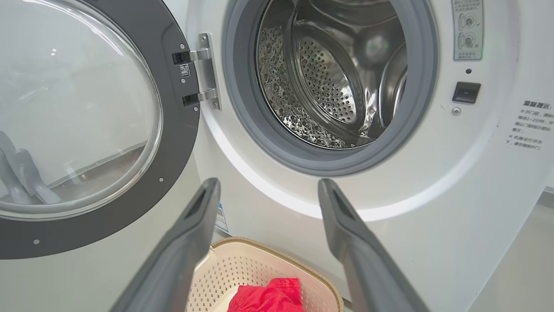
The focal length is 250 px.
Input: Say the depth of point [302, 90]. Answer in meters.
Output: around 0.739 m
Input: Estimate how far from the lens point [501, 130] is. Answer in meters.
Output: around 0.250 m
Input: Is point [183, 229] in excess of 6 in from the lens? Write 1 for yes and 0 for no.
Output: 0
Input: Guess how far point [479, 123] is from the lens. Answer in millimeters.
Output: around 271 mm
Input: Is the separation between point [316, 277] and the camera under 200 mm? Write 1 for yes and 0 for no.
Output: 0
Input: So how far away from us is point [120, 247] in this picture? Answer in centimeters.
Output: around 65.7 cm
